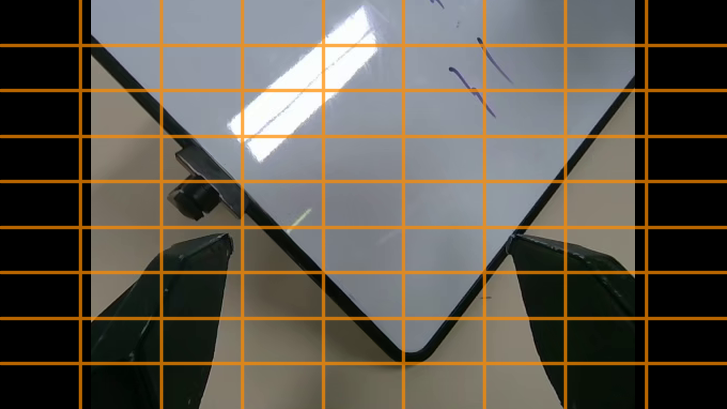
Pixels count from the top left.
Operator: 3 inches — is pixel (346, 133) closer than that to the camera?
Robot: No.
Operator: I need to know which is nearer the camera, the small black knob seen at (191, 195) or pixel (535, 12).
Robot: The small black knob seen at (191, 195).
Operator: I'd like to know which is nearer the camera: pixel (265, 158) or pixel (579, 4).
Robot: Pixel (265, 158).
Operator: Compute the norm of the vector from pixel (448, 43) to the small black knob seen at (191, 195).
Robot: Approx. 4.4 inches.
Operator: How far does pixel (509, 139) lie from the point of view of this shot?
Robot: Approx. 6.7 inches.
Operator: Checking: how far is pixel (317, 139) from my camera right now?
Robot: Approx. 5.6 inches.
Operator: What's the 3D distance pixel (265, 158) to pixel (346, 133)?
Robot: Approx. 1.2 inches.
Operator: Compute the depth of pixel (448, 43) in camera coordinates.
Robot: Approx. 6.5 inches.
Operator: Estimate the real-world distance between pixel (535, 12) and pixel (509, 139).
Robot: Approx. 2.4 inches.
